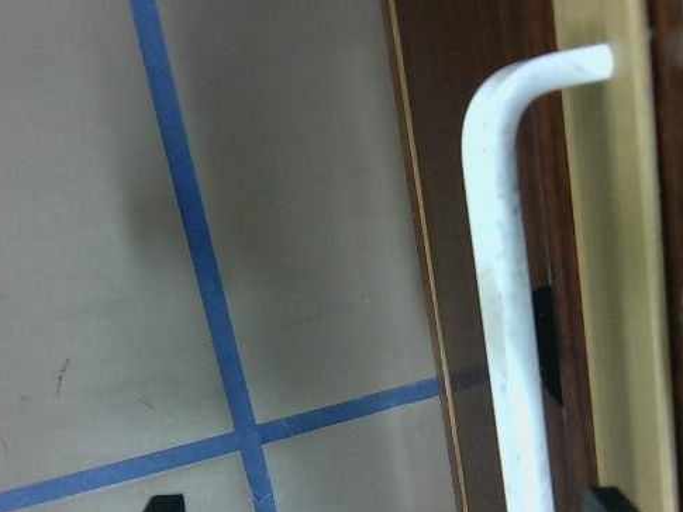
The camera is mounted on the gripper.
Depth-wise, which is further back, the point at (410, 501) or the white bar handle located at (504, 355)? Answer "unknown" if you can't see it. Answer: The point at (410, 501) is the farther one.
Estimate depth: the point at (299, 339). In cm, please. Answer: 29.9 centimeters or so.
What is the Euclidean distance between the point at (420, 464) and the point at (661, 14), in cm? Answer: roughly 25.0 centimeters
